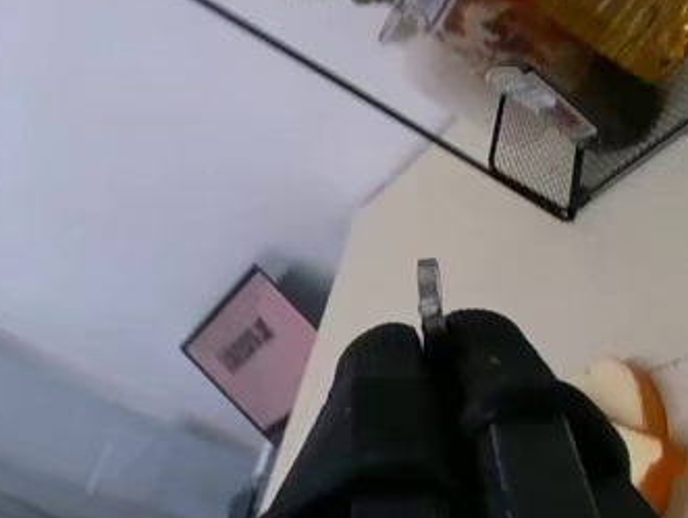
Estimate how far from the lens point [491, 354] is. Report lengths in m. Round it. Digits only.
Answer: 0.08
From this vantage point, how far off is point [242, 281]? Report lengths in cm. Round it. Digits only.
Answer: 111
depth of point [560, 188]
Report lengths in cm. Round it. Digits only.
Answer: 52
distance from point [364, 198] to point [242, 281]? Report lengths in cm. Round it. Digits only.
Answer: 25
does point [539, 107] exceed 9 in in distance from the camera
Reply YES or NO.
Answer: YES
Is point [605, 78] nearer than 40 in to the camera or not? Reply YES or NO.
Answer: YES
